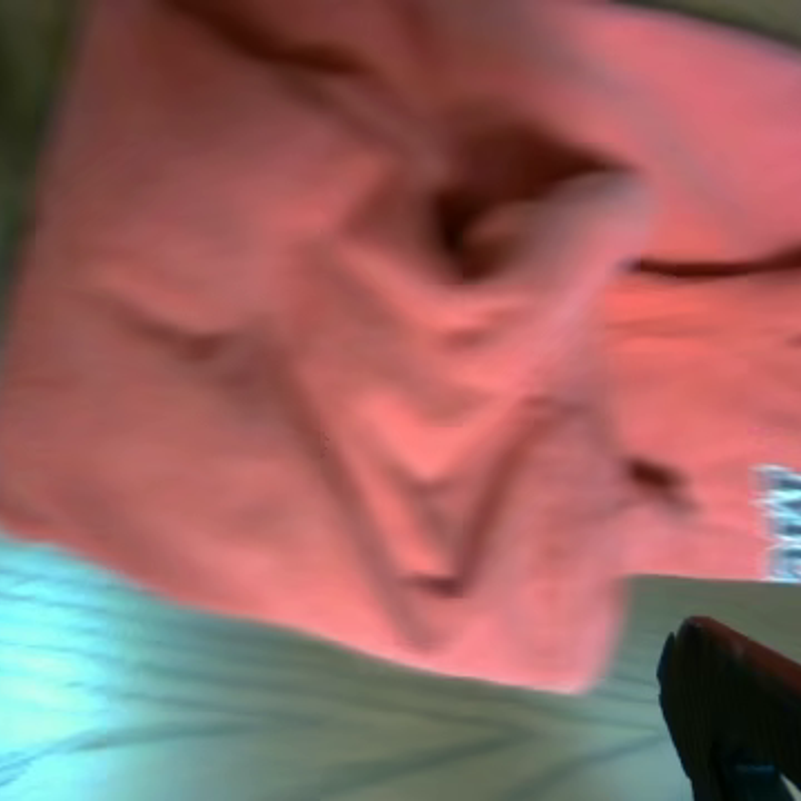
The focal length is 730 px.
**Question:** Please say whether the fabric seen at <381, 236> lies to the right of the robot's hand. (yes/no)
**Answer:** yes

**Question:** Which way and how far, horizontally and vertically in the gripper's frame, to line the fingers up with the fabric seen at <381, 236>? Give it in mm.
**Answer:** 14mm right and 30mm up

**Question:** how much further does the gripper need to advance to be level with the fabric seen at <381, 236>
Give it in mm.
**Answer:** 108mm

